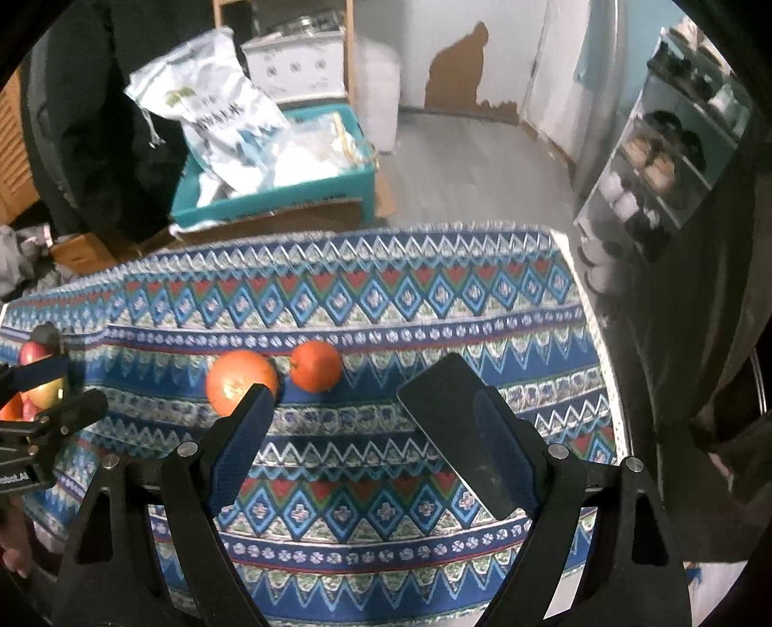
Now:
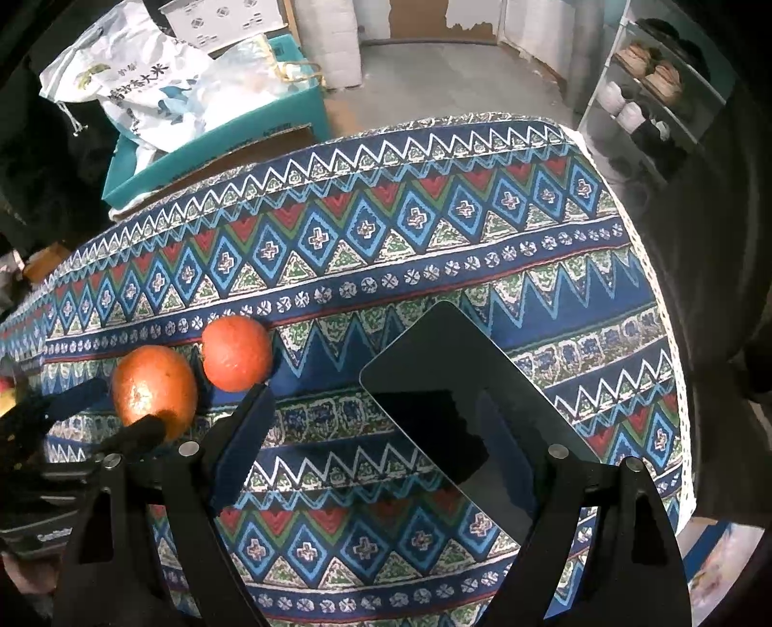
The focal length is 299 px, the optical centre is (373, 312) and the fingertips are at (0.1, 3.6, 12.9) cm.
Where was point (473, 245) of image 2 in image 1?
[476, 317]
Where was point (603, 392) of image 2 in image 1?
[555, 420]
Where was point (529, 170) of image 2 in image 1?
[521, 268]
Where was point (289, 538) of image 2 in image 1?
[288, 501]
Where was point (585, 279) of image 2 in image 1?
[548, 345]
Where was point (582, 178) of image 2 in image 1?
[558, 275]
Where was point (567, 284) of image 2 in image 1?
[535, 348]
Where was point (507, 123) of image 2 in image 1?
[512, 231]
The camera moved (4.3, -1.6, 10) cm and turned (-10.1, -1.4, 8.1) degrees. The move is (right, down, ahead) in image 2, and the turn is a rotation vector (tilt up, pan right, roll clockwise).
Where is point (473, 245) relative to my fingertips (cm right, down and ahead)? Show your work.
In image 1: (476, 317)
Lens distortion: small
Without the rotation = (476, 317) rotated by (10.1, 1.4, -8.1) degrees = (482, 248)
Shift in x = 482 - 473 = 9 px, too small to triangulate
Estimated depth ~ 19.5 cm
Right of the camera ~ 6.9 cm
Down from the camera ~ -4.6 cm
From the fingertips = (right, down, depth) - fingertips = (6.9, -4.6, 19.5) - (0.1, 3.6, 12.9) = (6.8, -8.2, 6.6) cm
Would the fingertips close on that exact spot? no
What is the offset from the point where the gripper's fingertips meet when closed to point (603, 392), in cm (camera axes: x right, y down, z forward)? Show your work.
In image 1: (555, 420)
Lens distortion: noticeable, but triangulation still works here
Without the rotation = (555, 420) rotated by (10.1, 1.4, -8.1) degrees = (567, 339)
Shift in y = 339 - 392 = -53 px
Pixels from centre = 339 - 312 = 27 px
Depth = (focal length * move down - pixels from centre * move ahead) / shift = (299 * (-1.6) - 27 * 10) / (-53) = (-478.4 - 270) / (-53) = -748.4 / (-53) = 14.1 cm
Right of the camera ~ 14.5 cm
Down from the camera ~ 5.1 cm
From the fingertips = (right, down, depth) - fingertips = (14.5, 5.1, 14.1) - (0.1, 3.6, 12.9) = (14.4, 1.5, 1.2) cm
Would the fingertips close on that exact spot? no
